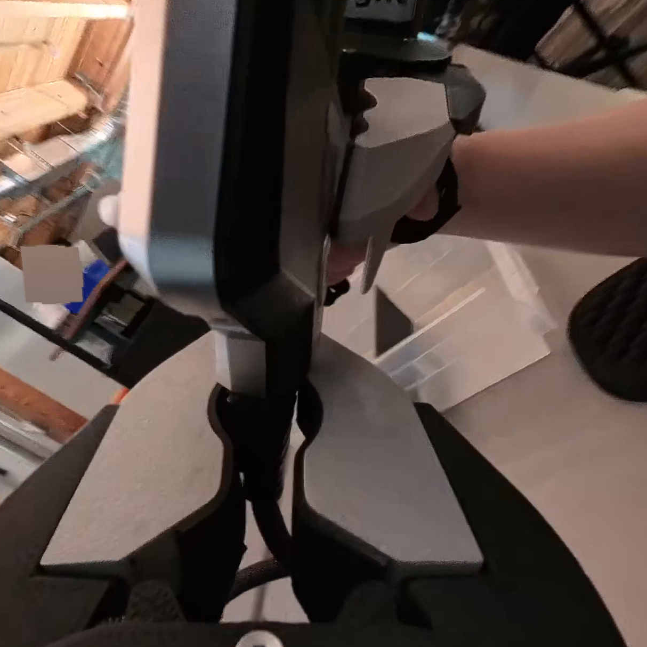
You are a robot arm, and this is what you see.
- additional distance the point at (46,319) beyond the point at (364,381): 234 centimeters.
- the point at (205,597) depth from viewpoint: 8 centimeters.
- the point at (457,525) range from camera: 7 centimeters.
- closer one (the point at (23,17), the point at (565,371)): The point at (565,371).
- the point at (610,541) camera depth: 27 centimeters.
